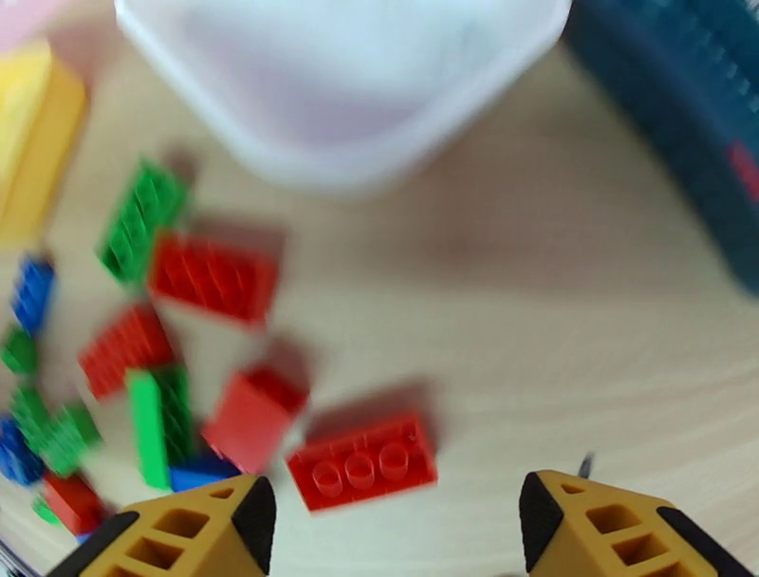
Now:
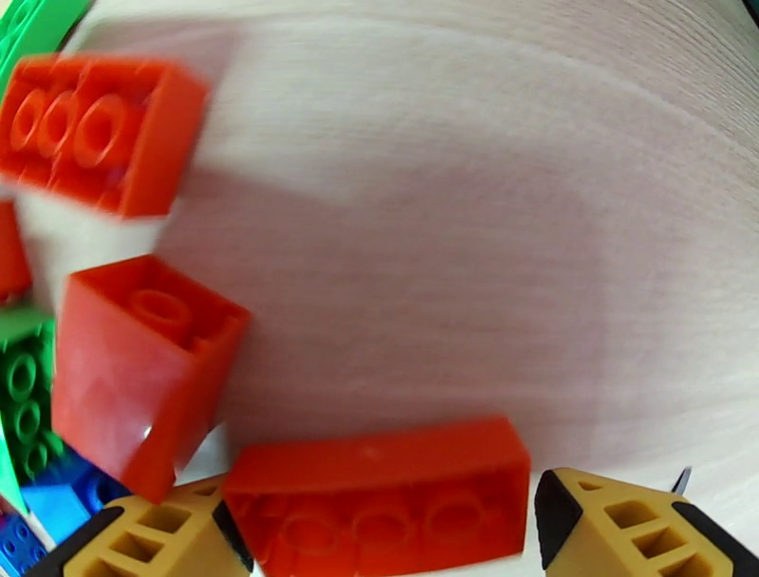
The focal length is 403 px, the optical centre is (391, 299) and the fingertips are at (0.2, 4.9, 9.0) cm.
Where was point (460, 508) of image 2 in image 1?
[395, 451]
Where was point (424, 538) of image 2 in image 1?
[381, 472]
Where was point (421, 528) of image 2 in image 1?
[378, 465]
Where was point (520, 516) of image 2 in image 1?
[429, 457]
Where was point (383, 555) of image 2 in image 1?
[367, 482]
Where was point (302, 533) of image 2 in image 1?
[322, 474]
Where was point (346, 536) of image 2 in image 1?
[348, 471]
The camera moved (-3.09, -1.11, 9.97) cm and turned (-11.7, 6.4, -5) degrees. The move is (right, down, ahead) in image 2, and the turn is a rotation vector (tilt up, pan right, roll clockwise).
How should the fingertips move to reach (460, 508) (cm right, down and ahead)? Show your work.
Same point in image 1: (395, 451)
Lens distortion: small
With the camera's turn undone = (395, 451) rotated by (11.7, -6.4, 5) degrees = (342, 361)
Parallax in y = 361 - 508 = -147 px
Pixels from centre = 361 - 299 = 62 px
Depth = (focal length * move down - pixels from centre * move ahead) / parallax = (403 * (-1.11) - 62 * 9.97) / (-147) = (-447.33 - 618.14) / (-147) = -1065.47 / (-147) = 7.2 cm
Right of the camera ≈ 1.4 cm
Down from the camera ≈ 4.2 cm
Offset = (right, down, depth) - fingertips = (1.4, 4.2, 7.2) - (0.2, 4.9, 9.0) = (1.2, -0.7, -1.8) cm
If I closed now, would that point be between the fingertips? maybe
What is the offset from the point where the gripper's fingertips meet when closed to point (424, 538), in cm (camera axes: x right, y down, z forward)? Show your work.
Same point in image 1: (381, 472)
Lens distortion: too large to triangulate
Depth ≈ 7.3 cm
Right of the camera ≈ 0.7 cm
Down from the camera ≈ 5.0 cm
Offset = (right, down, depth) - fingertips = (0.7, 5.0, 7.3) - (0.2, 4.9, 9.0) = (0.5, 0.1, -1.7) cm
If I closed now, would that point be between the fingertips? yes
